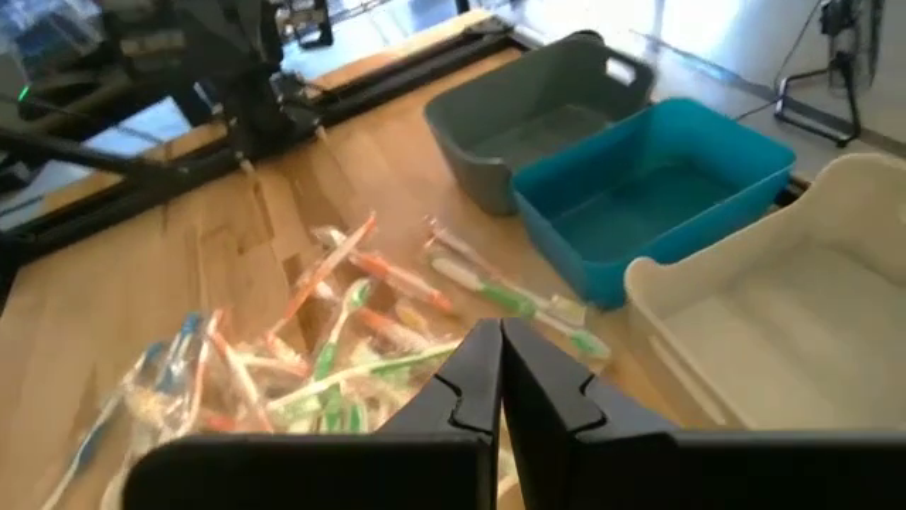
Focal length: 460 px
Prompt: If the left and right halves of the photo were swapped, would the toothbrush at 92,438 end up in the left half?
1) no 2) yes
Response: 1

Prompt: In standard image coordinates, is the x value of the teal bin at 677,176 less than half the image width?
1) no 2) yes
Response: 1

